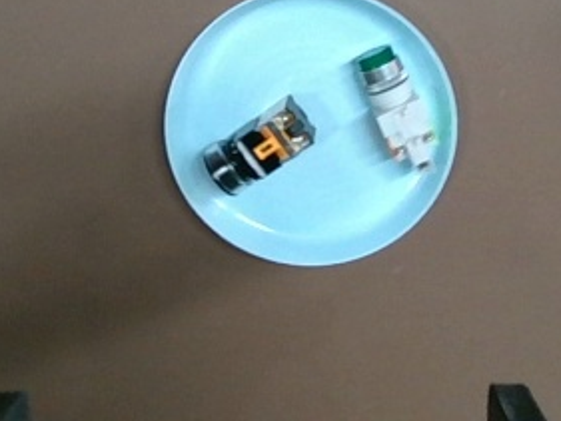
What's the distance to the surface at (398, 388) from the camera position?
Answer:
57.3 centimeters
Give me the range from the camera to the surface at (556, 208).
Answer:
51.8 centimeters
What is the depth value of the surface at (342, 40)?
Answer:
47.6 centimeters
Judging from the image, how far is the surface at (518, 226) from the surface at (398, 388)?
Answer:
14.7 centimeters
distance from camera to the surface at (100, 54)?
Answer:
49.0 centimeters
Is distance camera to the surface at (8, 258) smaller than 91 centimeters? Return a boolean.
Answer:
true
